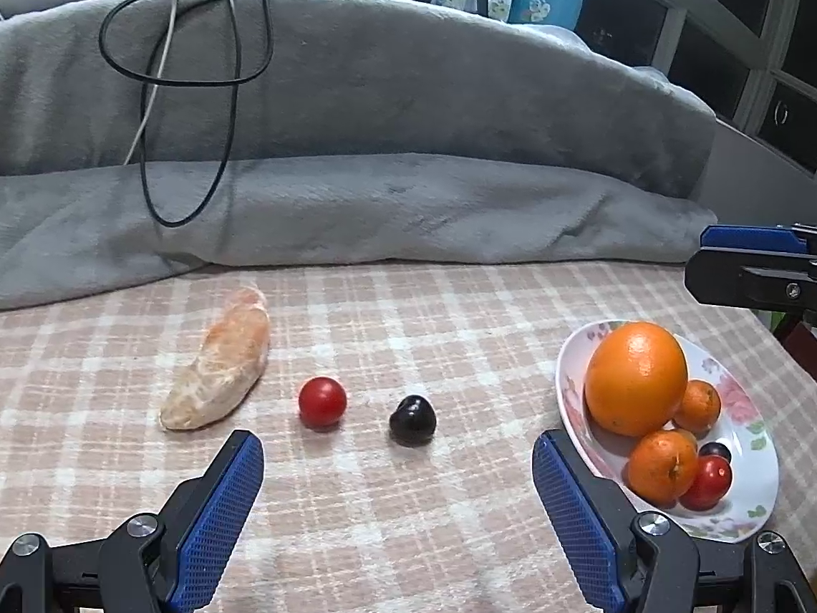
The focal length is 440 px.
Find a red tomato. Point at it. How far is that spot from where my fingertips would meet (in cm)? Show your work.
Where the fingertips would meet: pixel (397, 434), depth ≈ 13.1 cm
Red tomato: pixel (321, 397), depth ≈ 21.5 cm
Ahead = object depth − fingertip depth = 21.5 − 13.1 = 8.4 cm
Right of the fingertips ≈ -3.8 cm
Down from the fingertips ≈ 0.4 cm
Distance = √(ahead² + right² + down²) = √(8.4² + (-3.8)² + 0.4²) = 9.2 cm
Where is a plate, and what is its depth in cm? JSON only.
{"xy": [747, 507], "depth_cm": 18.1}
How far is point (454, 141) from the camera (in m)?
0.352
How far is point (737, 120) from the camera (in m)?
1.395
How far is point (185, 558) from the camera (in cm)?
6.6
